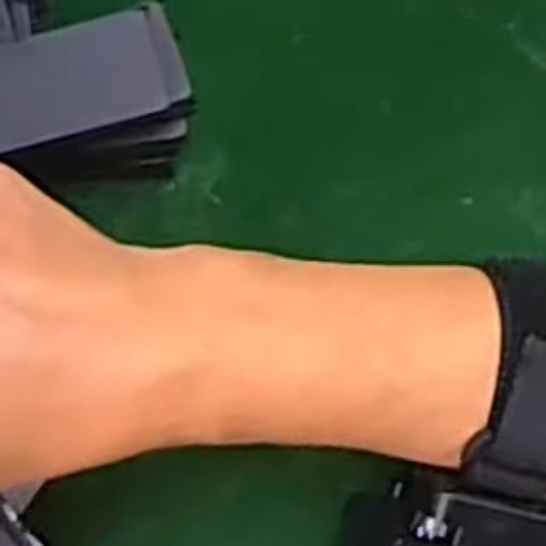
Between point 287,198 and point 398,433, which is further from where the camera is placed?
point 287,198

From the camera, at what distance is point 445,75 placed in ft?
1.339

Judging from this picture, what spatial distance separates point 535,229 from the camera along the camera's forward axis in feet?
1.294

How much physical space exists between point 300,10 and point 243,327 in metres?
0.162

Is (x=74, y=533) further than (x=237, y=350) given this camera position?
Yes

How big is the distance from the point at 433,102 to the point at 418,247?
0.168 ft

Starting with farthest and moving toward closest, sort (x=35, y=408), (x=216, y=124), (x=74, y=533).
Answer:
(x=216, y=124) → (x=74, y=533) → (x=35, y=408)

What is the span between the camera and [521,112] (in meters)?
0.402

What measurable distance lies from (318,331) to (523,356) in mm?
52

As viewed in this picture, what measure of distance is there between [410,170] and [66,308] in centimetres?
15.4

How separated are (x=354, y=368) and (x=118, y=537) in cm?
10.9

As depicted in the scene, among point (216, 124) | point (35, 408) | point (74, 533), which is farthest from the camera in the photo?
point (216, 124)

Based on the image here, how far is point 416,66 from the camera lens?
16.14 inches

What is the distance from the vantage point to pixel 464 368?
308mm

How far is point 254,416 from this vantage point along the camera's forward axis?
0.304m

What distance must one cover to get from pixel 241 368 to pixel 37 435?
0.052 m

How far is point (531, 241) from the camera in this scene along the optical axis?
393 mm

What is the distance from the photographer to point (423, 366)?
30.6 cm

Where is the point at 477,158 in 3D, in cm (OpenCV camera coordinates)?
(6.8, -3.8, 40.0)

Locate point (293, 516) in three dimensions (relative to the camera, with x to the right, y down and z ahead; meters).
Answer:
(0.006, 0.075, 0.367)

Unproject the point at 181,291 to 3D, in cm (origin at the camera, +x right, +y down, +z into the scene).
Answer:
(-2.3, 0.5, 30.2)

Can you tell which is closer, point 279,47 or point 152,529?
point 152,529

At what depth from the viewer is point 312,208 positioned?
399 millimetres
